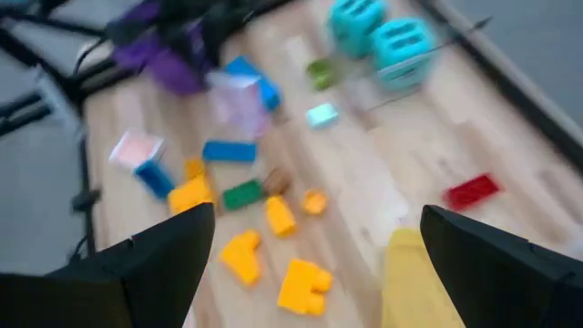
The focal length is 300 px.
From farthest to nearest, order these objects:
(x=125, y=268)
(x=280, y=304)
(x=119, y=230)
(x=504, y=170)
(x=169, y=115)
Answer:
(x=169, y=115)
(x=119, y=230)
(x=504, y=170)
(x=280, y=304)
(x=125, y=268)

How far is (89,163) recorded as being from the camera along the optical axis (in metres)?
0.585

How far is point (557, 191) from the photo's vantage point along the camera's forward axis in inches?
15.84

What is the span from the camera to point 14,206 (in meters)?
0.582

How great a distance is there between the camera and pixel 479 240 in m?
0.077

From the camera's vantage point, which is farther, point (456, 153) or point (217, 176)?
point (217, 176)

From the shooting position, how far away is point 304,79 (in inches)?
22.16

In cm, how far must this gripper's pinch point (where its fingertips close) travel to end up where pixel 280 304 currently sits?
32.2

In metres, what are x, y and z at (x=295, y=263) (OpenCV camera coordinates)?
(0.005, 0.133, 0.403)

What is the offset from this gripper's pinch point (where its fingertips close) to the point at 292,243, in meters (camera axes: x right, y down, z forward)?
(-0.009, 0.098, 0.336)

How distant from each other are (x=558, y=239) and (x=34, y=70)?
910 mm

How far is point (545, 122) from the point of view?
0.432 m

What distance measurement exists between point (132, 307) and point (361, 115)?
48.8cm

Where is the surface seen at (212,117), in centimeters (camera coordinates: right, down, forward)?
(-15.2, -9.2, 57.0)

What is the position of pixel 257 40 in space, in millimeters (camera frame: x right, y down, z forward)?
(-74, -268, 630)

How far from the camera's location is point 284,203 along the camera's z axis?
0.472 m

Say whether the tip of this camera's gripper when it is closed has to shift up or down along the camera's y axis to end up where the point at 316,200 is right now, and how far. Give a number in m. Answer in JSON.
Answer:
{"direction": "down", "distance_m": 0.034}

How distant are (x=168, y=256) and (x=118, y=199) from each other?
1.787 feet

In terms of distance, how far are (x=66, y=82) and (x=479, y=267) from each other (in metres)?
0.785

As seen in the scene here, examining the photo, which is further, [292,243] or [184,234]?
[292,243]

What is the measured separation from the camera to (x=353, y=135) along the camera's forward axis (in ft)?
1.632

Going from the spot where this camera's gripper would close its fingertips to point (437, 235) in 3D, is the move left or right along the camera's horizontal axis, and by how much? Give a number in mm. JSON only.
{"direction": "right", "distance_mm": 37}

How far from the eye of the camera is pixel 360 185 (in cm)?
46.1

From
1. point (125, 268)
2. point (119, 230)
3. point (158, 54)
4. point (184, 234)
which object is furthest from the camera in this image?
point (119, 230)

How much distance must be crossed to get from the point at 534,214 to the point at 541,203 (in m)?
0.019

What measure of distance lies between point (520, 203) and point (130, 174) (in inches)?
25.12

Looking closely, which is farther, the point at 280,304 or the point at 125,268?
the point at 280,304
